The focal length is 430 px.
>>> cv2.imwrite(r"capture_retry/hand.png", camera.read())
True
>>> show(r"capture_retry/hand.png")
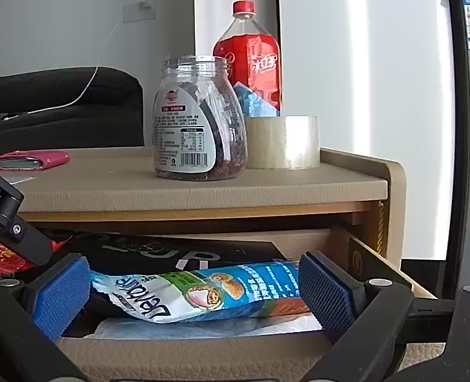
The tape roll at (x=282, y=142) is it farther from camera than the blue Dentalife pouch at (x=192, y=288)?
yes
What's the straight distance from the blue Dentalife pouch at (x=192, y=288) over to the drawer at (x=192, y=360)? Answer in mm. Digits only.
136
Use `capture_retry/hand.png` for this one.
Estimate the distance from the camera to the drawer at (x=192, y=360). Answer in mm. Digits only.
115
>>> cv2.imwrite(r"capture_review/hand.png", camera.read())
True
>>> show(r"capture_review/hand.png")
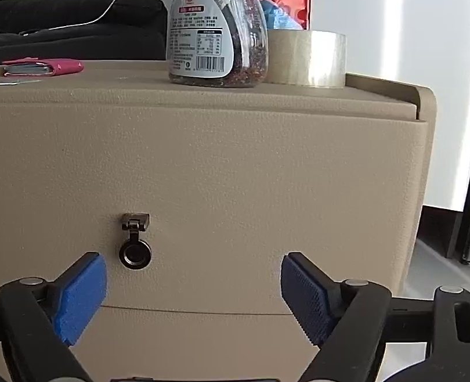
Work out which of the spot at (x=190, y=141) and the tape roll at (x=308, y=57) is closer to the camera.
spot at (x=190, y=141)
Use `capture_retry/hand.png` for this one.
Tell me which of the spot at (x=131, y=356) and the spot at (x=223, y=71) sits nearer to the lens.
spot at (x=131, y=356)
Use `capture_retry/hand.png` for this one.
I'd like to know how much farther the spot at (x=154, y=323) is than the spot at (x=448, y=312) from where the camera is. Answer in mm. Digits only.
138
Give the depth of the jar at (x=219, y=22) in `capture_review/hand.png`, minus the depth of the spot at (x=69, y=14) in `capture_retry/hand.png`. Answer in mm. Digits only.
-1602
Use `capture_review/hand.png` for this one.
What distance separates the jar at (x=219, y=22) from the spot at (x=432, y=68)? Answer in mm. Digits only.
837
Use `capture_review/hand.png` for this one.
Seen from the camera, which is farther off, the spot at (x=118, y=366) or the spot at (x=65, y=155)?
spot at (x=118, y=366)
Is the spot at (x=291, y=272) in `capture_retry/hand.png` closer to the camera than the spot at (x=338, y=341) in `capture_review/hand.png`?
no
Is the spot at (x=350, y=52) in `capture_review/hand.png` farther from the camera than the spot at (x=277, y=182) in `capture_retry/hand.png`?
yes
